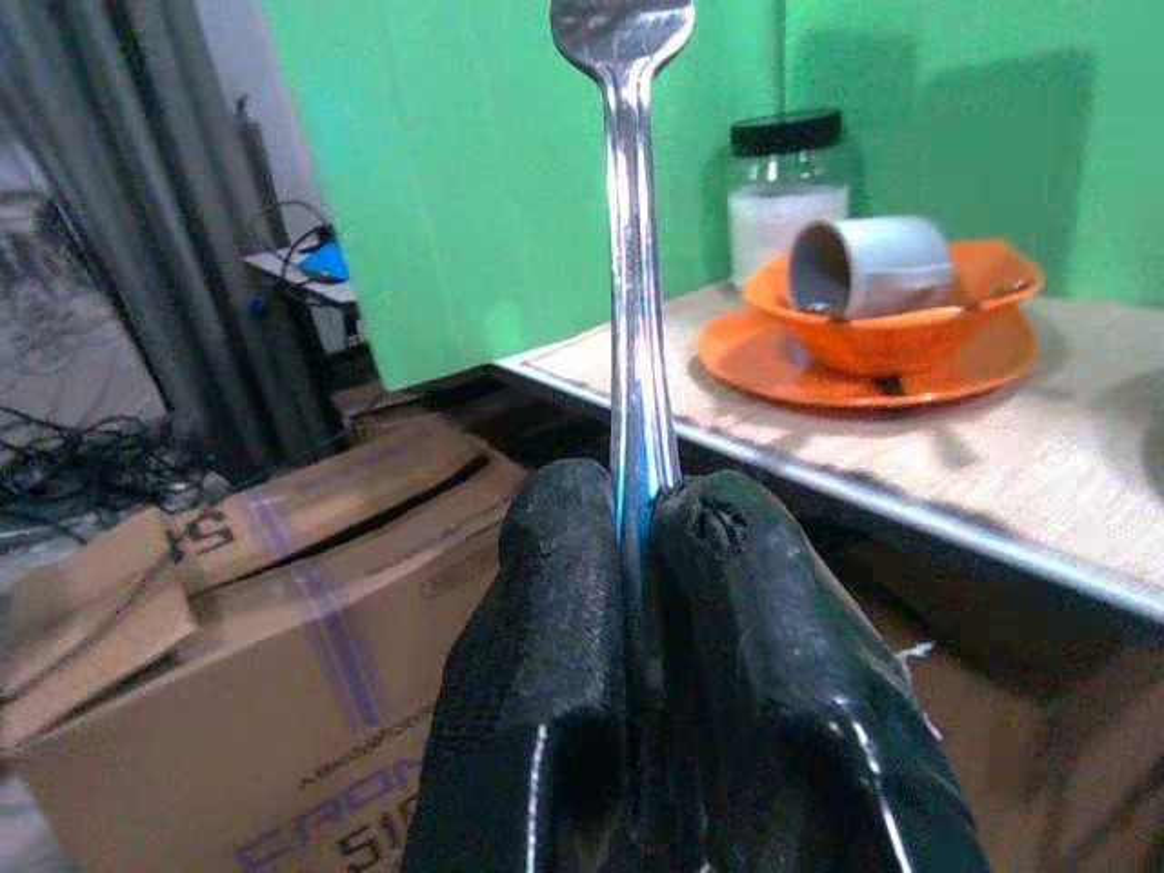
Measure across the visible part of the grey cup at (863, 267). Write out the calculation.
Physical size ≈ 10.1 cm
Edges: (790, 272), (952, 262)
Apparent size = sqrt((952 - 790)^2 + (272 - 262)^2) = 162 px
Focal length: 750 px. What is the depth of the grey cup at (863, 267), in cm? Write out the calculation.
Depth = focal length * physical size / apparent size = 750 * 10.1 / 162 = 46.8 cm
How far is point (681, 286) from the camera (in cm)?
71.9
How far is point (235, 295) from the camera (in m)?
1.314
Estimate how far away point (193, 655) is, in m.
0.606
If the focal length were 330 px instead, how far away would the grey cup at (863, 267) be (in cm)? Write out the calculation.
Depth = focal length * physical size / apparent size = 330 * 10.1 / 162 = 20.6 cm
